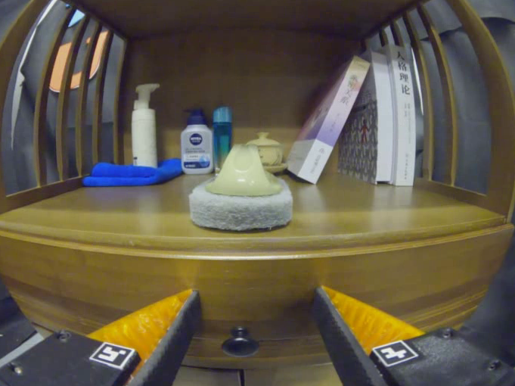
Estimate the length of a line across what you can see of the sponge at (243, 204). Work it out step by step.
True size ≈ 6.9 cm
Endpoints: (190, 207), (292, 203)
Apparent size = √((292 − 190)² + (207 − 203)²) = 102 px
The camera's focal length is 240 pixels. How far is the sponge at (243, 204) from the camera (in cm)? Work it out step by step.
Depth = focal length × true size ÷ apparent size = 240 × 6.9 ÷ 102 = 16.2 cm
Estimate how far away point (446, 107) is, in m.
0.219
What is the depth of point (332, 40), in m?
0.412
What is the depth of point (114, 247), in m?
0.134
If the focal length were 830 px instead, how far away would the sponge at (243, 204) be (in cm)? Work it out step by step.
Depth = focal length × true size ÷ apparent size = 830 × 6.9 ÷ 102 = 56.1 cm
